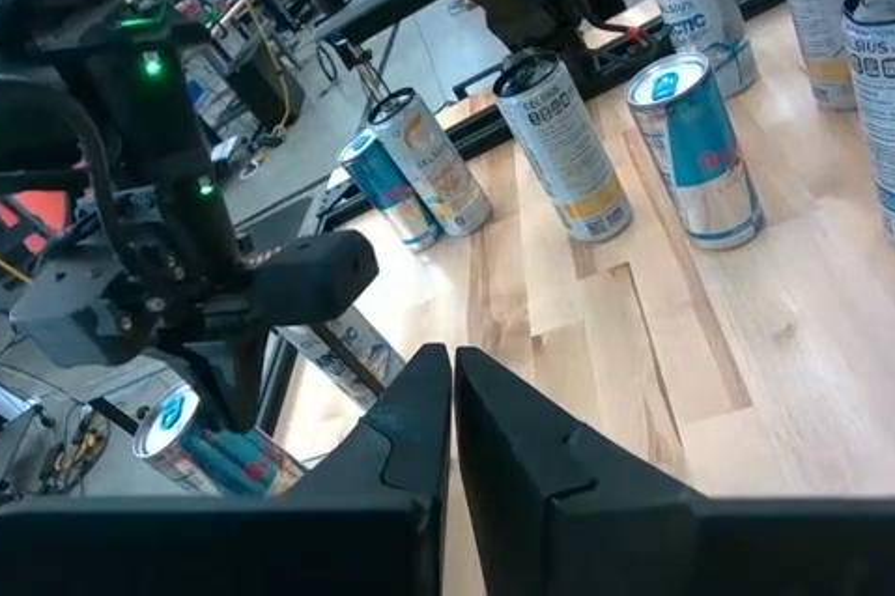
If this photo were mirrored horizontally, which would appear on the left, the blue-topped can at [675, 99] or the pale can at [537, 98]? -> The blue-topped can.
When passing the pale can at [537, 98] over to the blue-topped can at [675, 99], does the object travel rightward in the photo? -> Yes.
